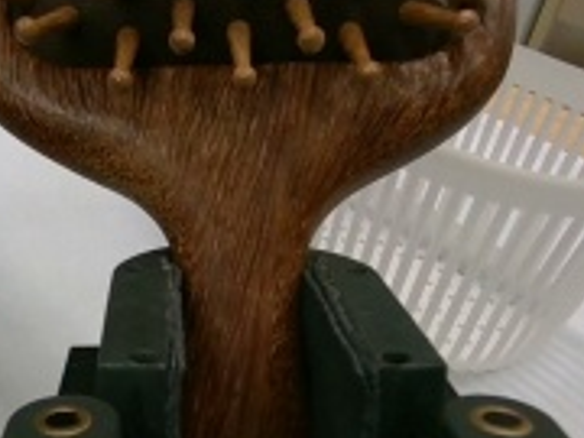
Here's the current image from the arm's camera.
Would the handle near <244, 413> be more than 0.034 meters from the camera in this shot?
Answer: Yes.
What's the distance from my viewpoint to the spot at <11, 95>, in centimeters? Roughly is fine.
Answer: ~8 centimeters.
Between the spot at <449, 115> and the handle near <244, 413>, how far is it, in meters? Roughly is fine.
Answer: ~0.04 meters.
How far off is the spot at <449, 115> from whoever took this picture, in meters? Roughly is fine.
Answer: ~0.09 meters.
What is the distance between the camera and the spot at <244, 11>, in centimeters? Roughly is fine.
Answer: ~9 centimeters.
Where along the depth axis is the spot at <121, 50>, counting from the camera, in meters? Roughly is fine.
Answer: ~0.08 meters.
